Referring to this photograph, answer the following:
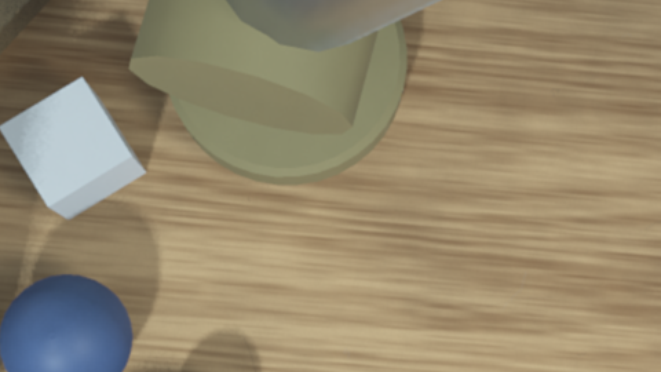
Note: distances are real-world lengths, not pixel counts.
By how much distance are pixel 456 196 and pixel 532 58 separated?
0.294 feet

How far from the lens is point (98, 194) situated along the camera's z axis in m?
0.682

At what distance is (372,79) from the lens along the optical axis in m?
0.669

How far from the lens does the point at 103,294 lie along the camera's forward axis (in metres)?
0.642

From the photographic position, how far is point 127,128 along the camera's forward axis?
0.702 meters

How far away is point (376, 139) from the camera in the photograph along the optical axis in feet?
2.226

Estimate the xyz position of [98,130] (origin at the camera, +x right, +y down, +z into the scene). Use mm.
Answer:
(-117, -28, 652)

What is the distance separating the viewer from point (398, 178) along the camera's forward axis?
69.6 cm

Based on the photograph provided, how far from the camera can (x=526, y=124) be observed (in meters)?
0.700

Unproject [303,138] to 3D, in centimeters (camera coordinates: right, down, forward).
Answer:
(-1.4, -2.5, 66.5)

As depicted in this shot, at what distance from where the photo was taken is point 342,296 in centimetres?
68.6

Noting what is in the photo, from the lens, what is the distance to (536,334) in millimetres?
682

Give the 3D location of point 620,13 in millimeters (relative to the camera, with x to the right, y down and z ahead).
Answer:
(164, -98, 710)
